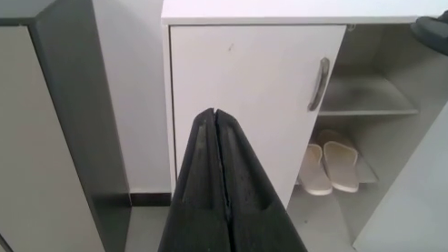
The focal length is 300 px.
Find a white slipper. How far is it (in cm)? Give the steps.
Location: (340, 152)
Endpoints: (324, 165), (357, 156)
Size in pixels = sqrt((357 - 324)**2 + (165 - 156)**2) = 34 px
Physical size ~ 8.9 cm
Distance from the camera = focal length * physical size / size in pixels = 300 * 8.9 / 34 = 78.5 cm
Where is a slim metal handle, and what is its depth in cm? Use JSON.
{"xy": [323, 65], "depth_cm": 43.8}
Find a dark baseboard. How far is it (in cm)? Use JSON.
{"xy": [142, 199], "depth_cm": 106.8}
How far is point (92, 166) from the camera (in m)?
0.64
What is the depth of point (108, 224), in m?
0.77
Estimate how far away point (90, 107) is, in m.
0.63
